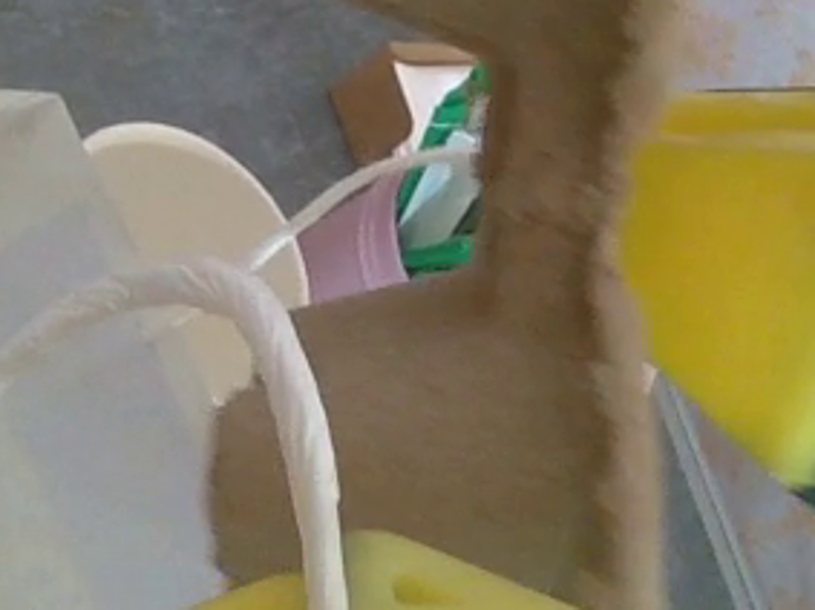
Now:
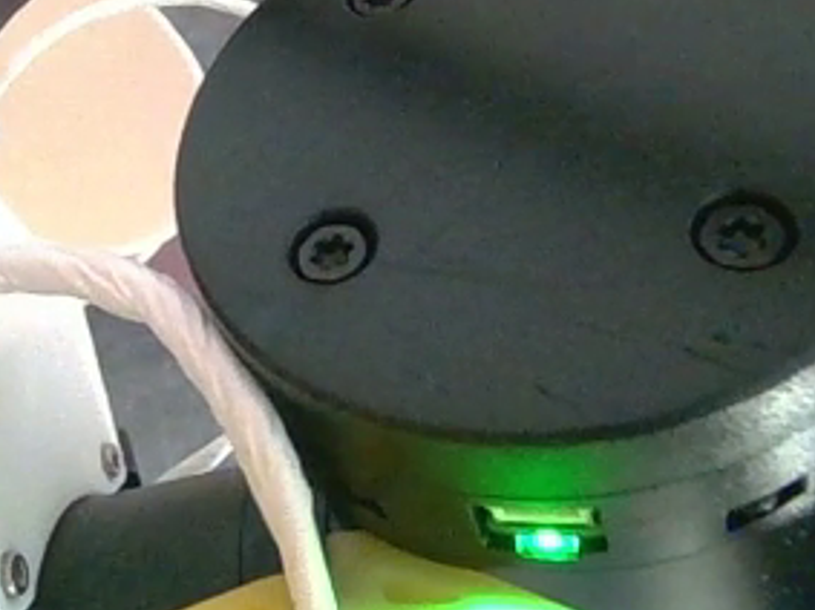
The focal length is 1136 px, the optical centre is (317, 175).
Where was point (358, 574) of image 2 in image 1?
moved
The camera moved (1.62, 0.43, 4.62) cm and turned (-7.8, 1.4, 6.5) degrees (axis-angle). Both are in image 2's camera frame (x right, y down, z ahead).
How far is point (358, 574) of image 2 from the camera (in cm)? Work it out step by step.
Match in image 1: it moved, so can't triangulate
Estimated depth ≈ 8.5 cm
